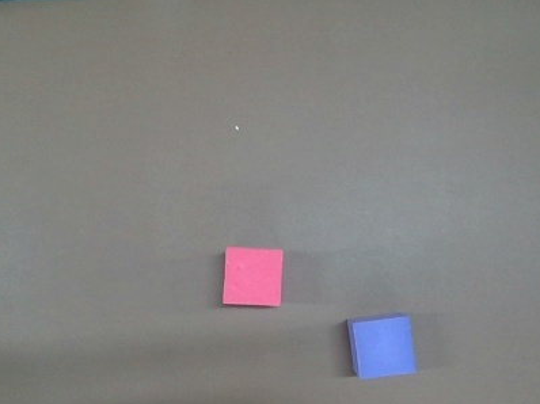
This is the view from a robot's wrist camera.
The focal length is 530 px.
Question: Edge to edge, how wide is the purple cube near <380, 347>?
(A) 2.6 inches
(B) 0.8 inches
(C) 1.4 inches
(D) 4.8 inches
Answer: (A)

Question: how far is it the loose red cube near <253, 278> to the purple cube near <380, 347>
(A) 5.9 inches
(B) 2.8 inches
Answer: (A)

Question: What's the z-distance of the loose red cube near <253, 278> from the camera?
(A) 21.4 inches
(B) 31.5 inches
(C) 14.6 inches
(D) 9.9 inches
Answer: (A)

